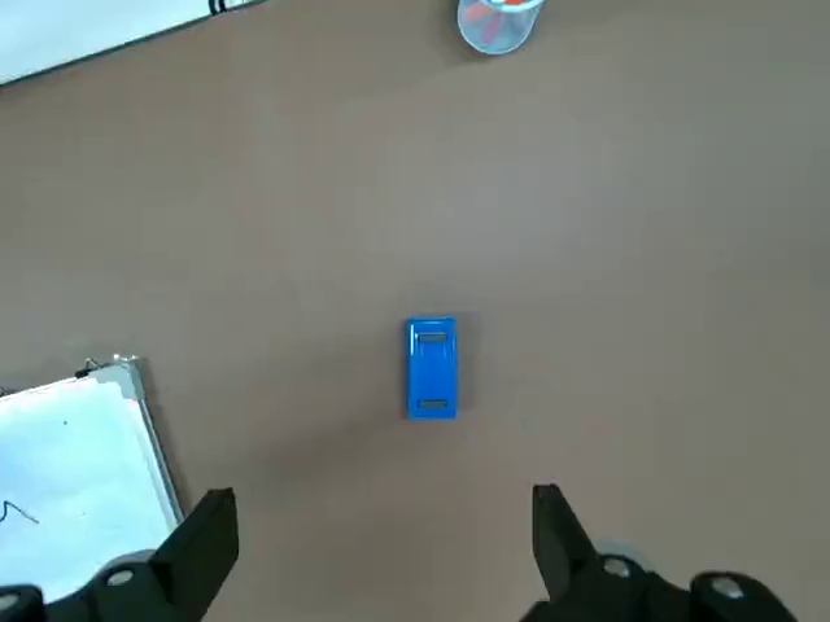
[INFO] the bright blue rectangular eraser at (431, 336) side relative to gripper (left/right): right
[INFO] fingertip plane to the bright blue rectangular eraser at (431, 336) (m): 0.367
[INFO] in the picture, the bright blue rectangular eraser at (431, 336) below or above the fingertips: above
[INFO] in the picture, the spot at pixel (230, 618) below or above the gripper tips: below
